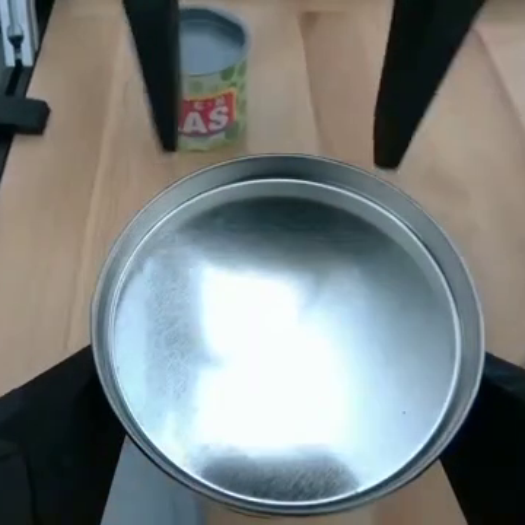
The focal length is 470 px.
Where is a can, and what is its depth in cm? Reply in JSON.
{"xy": [288, 343], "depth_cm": 8.9}
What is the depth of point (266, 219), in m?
0.102
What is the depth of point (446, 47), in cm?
11.8
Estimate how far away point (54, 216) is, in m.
0.274
